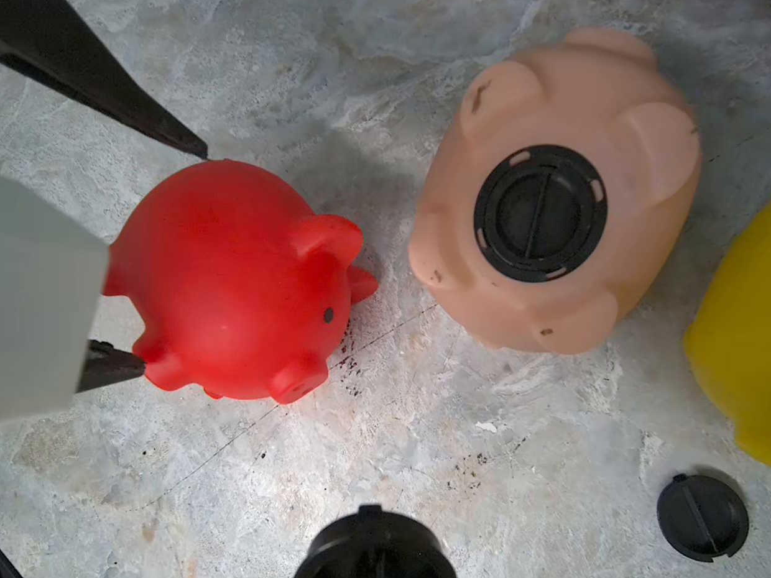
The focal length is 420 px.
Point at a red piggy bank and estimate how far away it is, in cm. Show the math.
Pixel: (239, 280)
Endpoints: (123, 229), (335, 347)
Apparent span = √((335 - 123)² + (347 - 229)²) = 243 px
Actual span ≈ 10.7 cm
Distance from the camera = focal length · actual span / apparent span = 420 · 10.7 / 243 = 18.5 cm
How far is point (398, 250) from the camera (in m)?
0.259
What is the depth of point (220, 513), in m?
0.277
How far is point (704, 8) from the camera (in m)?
0.225
